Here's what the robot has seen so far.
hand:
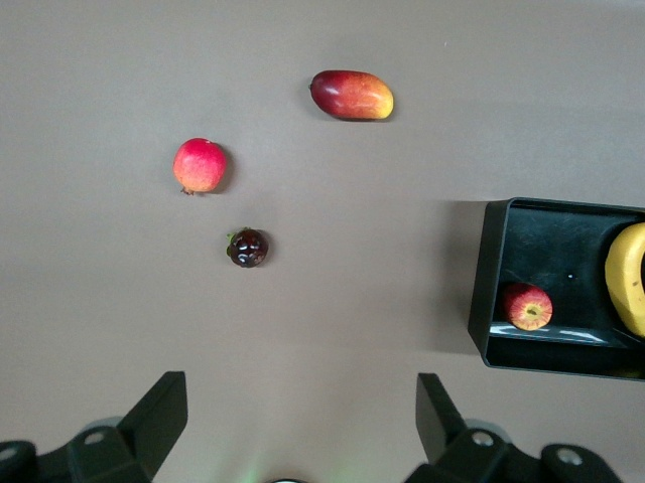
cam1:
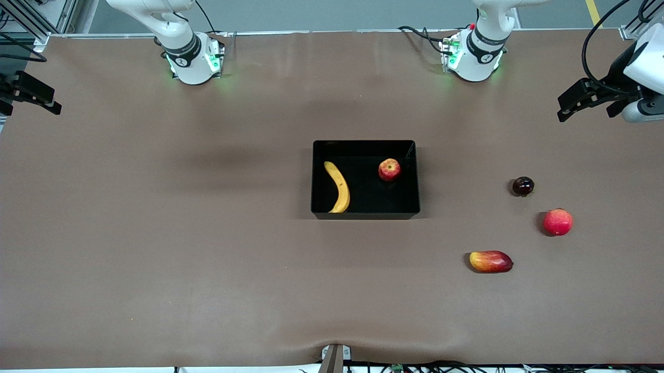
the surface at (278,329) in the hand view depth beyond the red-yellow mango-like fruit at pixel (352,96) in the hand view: 117 mm
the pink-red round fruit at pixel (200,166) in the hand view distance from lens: 558 mm
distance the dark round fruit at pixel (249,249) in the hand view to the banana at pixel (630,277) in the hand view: 572 mm
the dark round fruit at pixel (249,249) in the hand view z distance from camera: 593 mm
